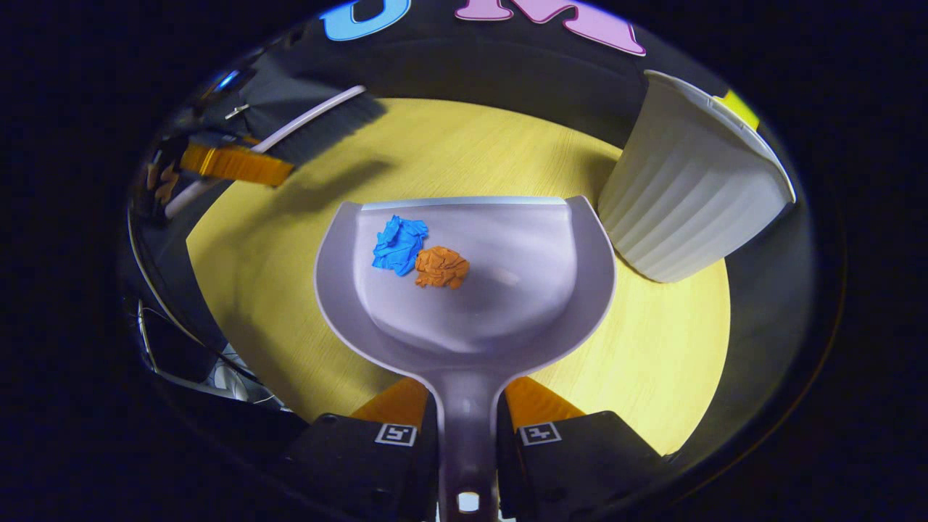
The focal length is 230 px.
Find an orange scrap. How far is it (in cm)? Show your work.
Pixel: (443, 267)
Edge pixels: (415, 266), (468, 267)
Apparent span = √((468 − 415)² + (267 − 266)²) = 53 px
True span ≈ 4.1 cm
Depth = focal length × true span / apparent span = 230 × 4.1 / 53 = 17.8 cm
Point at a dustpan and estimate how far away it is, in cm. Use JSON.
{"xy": [465, 338], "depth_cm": 15.5}
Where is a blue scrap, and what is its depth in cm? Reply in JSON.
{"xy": [401, 238], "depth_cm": 17.9}
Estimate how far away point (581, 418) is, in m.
0.06
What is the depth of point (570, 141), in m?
0.31
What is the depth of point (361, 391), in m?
0.15
